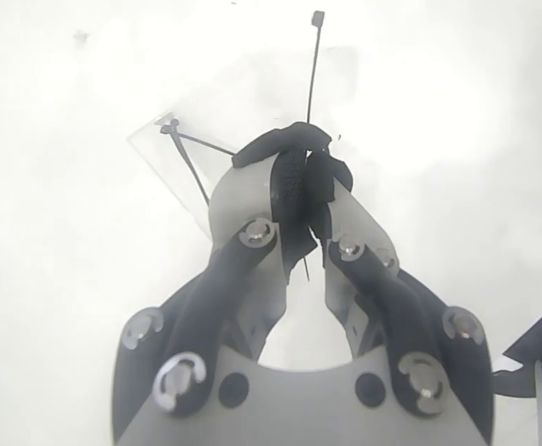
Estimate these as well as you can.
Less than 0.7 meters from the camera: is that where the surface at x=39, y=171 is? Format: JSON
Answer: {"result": true}
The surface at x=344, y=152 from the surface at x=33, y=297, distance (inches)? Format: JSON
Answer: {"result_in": 12.1}
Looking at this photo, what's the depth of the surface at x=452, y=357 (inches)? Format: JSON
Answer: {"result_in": 2.8}
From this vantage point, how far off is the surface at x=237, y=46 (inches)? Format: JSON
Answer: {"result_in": 7.8}
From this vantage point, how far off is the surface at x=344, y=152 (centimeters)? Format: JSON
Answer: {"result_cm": 22.1}
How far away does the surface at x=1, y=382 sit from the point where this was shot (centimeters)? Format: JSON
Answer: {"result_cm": 39.2}
